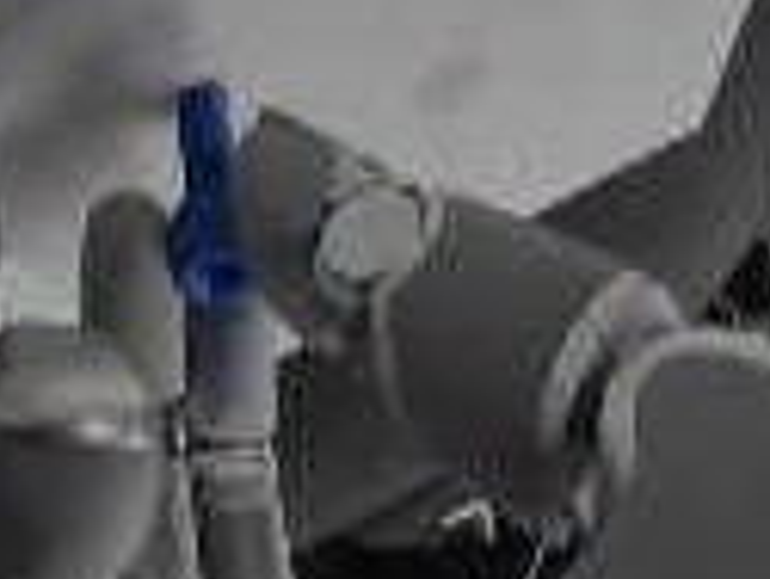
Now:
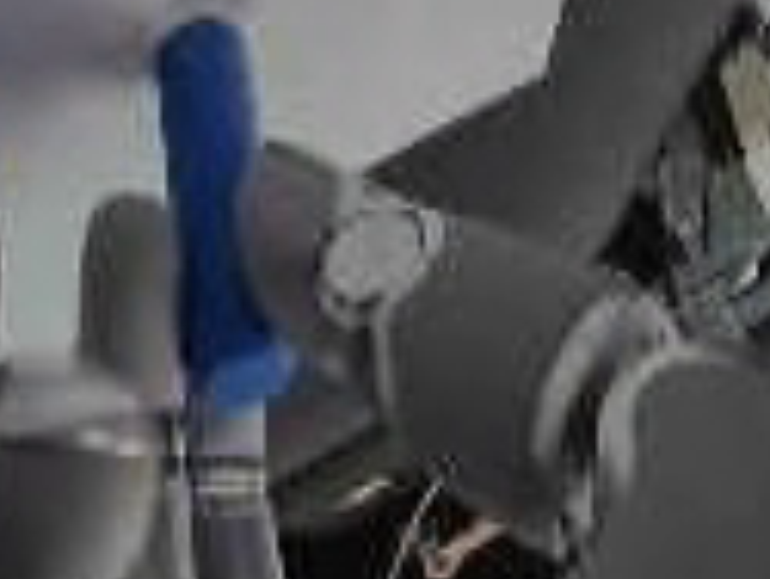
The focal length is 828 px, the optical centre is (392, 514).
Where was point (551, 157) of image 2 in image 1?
[694, 204]
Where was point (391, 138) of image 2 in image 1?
[551, 192]
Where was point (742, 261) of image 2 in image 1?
out of view
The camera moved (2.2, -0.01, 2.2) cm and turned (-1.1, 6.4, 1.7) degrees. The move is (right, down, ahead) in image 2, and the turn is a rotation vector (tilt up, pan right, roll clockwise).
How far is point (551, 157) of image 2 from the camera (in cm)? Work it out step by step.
Same point in image 1: (694, 204)
Lens distortion: too large to triangulate
Depth by eye ≈ 30.0 cm
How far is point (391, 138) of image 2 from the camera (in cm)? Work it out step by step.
Same point in image 1: (551, 192)
Lens distortion: too large to triangulate
Depth by eye ≈ 21.1 cm
